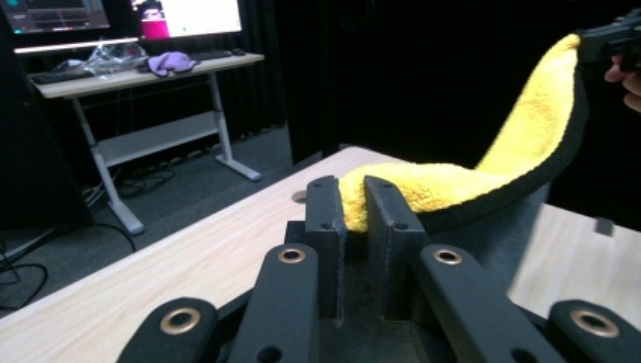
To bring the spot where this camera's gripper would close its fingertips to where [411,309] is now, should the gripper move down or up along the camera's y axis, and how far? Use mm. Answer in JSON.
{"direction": "down", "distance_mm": 22}

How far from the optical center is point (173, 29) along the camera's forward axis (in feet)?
6.745

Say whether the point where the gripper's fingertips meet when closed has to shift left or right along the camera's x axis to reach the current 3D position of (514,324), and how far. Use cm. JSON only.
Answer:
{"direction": "right", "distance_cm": 2.0}

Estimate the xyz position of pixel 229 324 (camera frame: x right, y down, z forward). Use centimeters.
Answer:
(-1.7, 2.7, 6.2)

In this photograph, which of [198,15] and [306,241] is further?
[198,15]

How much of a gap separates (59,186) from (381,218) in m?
1.832

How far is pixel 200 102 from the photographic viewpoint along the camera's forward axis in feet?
8.110

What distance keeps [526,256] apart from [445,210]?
423mm

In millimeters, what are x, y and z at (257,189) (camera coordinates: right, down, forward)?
(-398, 50, 2080)

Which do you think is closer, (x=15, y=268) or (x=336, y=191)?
(x=336, y=191)

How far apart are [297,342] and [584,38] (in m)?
0.371

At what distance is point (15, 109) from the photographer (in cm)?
128.7

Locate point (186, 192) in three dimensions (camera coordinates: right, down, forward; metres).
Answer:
(-0.861, 0.071, 2.105)

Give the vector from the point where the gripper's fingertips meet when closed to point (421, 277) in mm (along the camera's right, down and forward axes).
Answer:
(11, 13, -45)

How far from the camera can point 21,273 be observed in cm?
154.3

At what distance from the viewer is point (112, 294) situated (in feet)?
1.459

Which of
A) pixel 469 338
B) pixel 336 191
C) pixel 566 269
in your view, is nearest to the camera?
pixel 469 338

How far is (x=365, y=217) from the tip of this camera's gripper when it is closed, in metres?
0.014

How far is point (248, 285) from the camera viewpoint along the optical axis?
1.458 feet

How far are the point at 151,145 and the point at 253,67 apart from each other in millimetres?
1120

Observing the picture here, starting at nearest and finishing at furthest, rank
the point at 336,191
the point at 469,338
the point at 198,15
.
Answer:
the point at 469,338 < the point at 336,191 < the point at 198,15

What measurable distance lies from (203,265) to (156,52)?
2138 millimetres

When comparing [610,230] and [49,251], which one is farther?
[49,251]

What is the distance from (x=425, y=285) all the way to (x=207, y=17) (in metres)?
2.520

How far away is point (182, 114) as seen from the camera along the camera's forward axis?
94.62 inches

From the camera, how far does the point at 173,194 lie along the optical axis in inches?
82.83

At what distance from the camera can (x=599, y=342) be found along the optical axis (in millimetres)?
49
